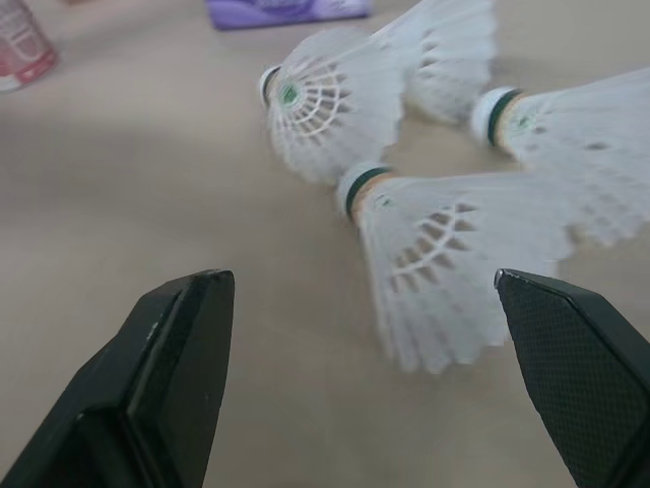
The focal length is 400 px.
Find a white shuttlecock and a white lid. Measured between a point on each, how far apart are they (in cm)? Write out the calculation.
White shuttlecock: at (332, 97), depth ≈ 17.4 cm
White lid: at (483, 107), depth ≈ 17.6 cm
Offset in the image plane ≈ 6.7 cm
Depth offset = 17.6 - 17.4 = 0.2 cm
Distance = √(offset in the image plane² + depth offset²) = √(6.7² + 0.2²) = 6.7 cm
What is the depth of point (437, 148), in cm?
18.8
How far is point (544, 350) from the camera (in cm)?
8.0
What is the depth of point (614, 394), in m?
0.061
